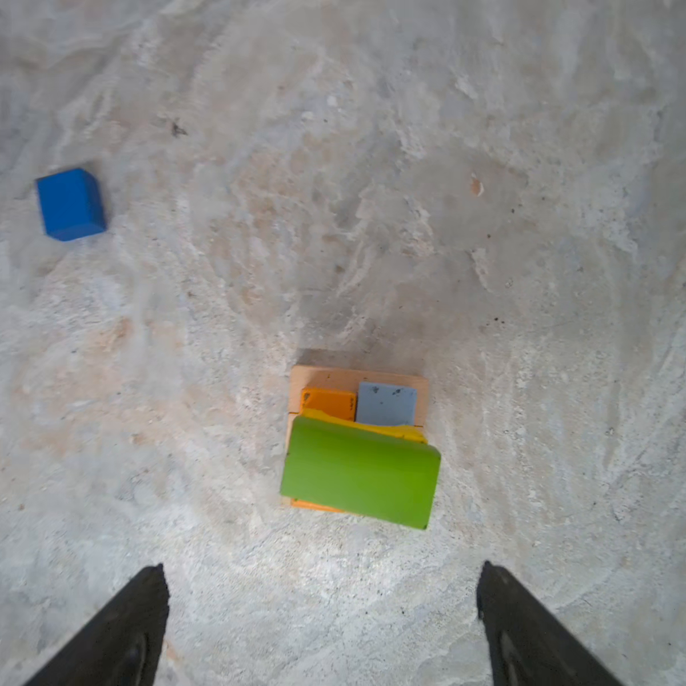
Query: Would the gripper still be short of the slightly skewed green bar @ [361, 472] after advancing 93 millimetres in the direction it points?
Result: No.
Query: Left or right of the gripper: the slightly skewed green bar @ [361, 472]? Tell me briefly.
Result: Right!
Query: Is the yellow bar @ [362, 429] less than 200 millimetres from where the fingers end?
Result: Yes.
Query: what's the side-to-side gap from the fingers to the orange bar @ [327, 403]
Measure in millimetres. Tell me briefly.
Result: For the orange bar @ [327, 403]: 5 millimetres right.
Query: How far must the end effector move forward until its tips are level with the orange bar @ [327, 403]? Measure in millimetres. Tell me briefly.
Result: About 107 millimetres along the axis.
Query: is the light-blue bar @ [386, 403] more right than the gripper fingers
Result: Yes.
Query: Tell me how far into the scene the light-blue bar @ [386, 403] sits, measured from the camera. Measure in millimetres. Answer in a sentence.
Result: It's 195 millimetres away.
